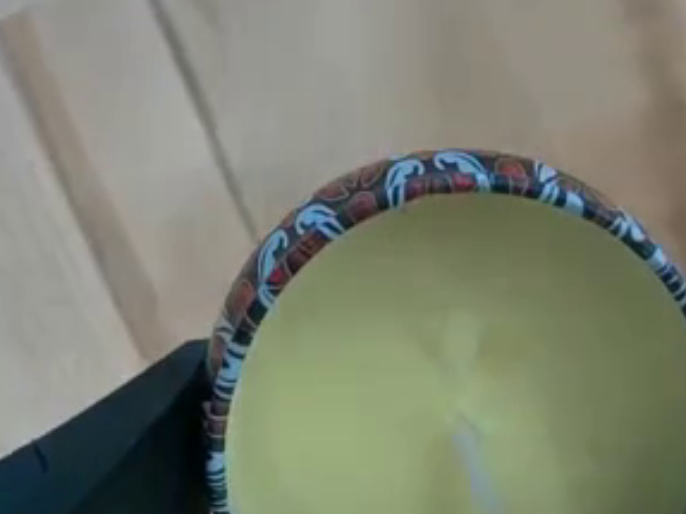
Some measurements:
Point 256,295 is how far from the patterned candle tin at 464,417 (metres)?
0.029 m
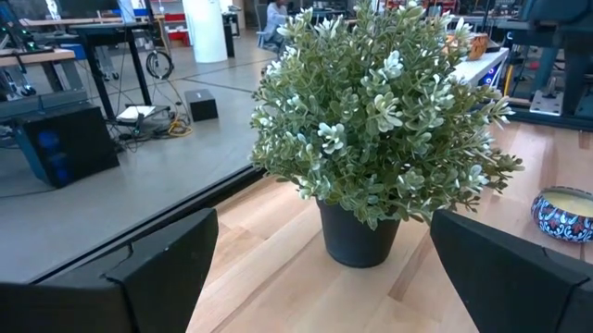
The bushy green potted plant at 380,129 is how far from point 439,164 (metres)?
0.055 m
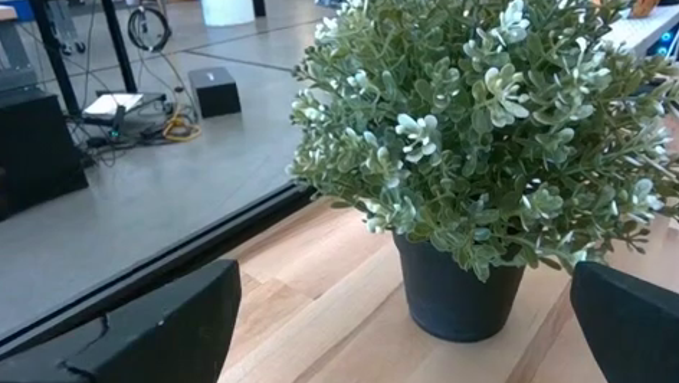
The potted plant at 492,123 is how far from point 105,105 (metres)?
3.720 m
